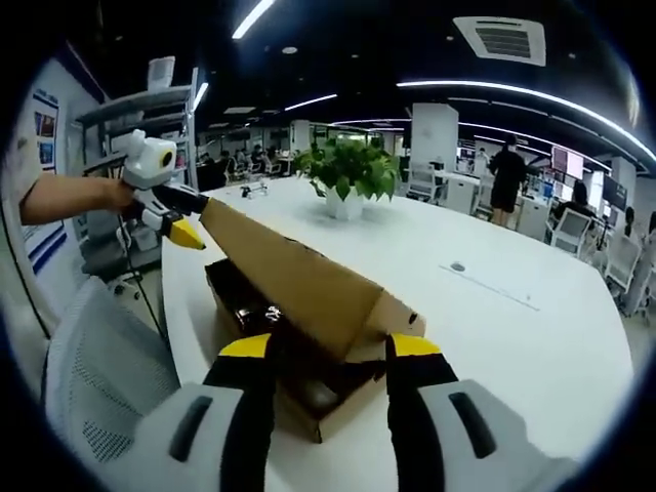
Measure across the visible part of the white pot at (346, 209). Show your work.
True size ≈ 13.7 cm
Edge pixels: (326, 203), (363, 203)
Apparent size = 363 - 326 = 37 px
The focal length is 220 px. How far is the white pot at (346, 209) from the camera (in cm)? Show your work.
Depth = focal length · true size / apparent size = 220 · 13.7 / 37 = 81.5 cm
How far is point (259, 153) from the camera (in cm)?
589.7
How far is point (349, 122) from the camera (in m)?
5.76
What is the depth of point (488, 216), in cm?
242.6
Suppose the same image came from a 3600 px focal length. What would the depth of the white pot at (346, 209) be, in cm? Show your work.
Depth = focal length · true size / apparent size = 3600 · 13.7 / 37 = 1333.0 cm
